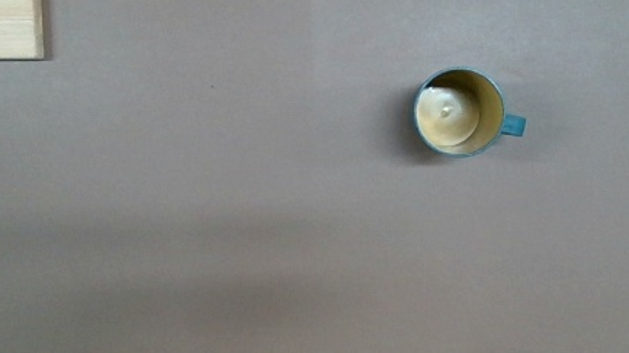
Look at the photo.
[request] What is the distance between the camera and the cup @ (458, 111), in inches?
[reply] 23.5
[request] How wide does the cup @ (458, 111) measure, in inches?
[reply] 3.7
